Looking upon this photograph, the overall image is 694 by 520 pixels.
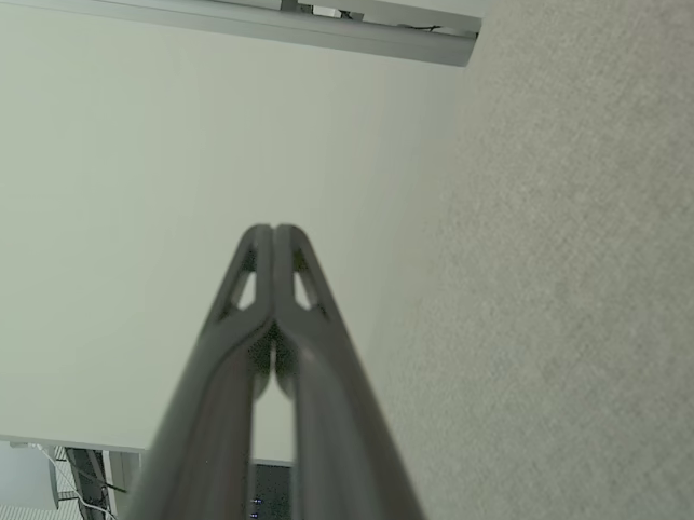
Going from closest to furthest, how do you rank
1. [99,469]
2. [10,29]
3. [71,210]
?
[10,29], [71,210], [99,469]

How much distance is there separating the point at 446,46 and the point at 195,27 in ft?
1.02

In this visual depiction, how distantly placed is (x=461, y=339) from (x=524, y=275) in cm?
7.2

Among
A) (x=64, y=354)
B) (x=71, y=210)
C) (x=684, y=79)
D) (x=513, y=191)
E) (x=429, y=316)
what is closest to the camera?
(x=684, y=79)

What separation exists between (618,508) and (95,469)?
135.6 cm

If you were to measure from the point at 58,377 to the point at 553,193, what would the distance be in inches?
41.66

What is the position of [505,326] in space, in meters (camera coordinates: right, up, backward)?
(0.076, -0.031, -0.271)

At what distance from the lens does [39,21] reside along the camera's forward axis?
0.58 metres

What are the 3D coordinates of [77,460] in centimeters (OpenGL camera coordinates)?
(-64.7, -48.3, -123.9)

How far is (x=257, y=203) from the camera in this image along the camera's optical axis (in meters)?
0.78

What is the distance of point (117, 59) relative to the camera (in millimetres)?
616

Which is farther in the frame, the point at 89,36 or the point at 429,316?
the point at 89,36

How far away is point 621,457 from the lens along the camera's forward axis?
0.20 meters

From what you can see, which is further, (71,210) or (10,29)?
(71,210)

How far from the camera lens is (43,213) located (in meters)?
0.76

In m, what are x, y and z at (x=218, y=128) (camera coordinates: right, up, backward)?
(-0.175, 0.179, -0.695)

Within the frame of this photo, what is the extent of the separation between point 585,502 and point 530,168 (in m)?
0.14

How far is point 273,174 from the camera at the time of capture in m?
0.75

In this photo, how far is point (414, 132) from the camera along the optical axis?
0.73 metres

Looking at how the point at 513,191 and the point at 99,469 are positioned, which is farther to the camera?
the point at 99,469

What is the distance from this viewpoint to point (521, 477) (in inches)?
9.83

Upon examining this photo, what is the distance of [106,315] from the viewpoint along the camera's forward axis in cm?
91.6
